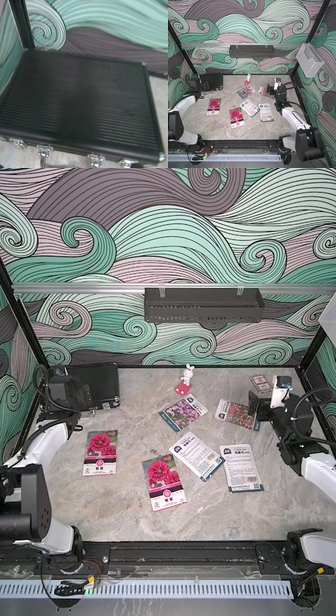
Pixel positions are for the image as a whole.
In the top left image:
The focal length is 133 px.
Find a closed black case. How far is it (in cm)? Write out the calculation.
Position in the image: (76, 105)
Edges: (4, 95), (157, 116)
Apparent size = sqrt((157 - 4)^2 + (116 - 95)^2) = 154 px
True size ≈ 28.6 cm
Distance = focal length * true size / apparent size = 133 * 28.6 / 154 = 24.7 cm
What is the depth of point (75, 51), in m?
0.427
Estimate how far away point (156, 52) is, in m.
0.355
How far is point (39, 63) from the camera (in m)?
0.306
